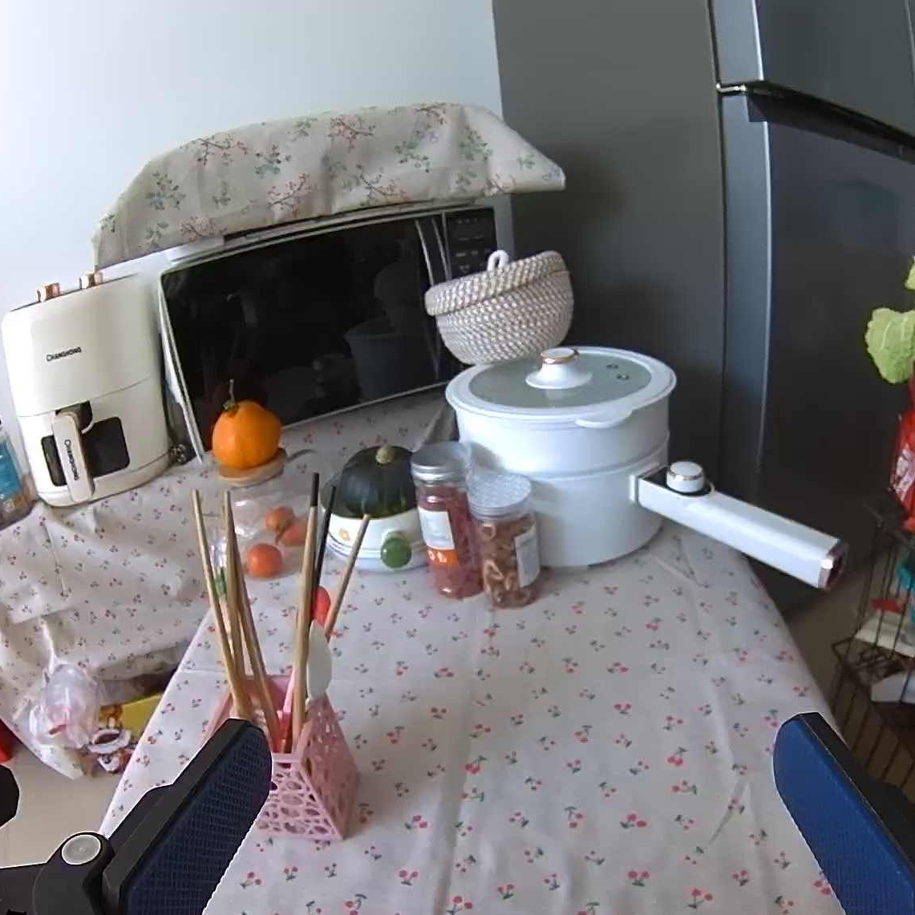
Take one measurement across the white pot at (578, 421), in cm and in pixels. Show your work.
Actual size ≈ 20.6 cm
Edges: (640, 546), (653, 359)
Size in the image = √((653 - 640)² + (546 - 359)²) = 187 px
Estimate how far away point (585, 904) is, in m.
0.322
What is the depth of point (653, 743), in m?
0.432
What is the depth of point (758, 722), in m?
0.433
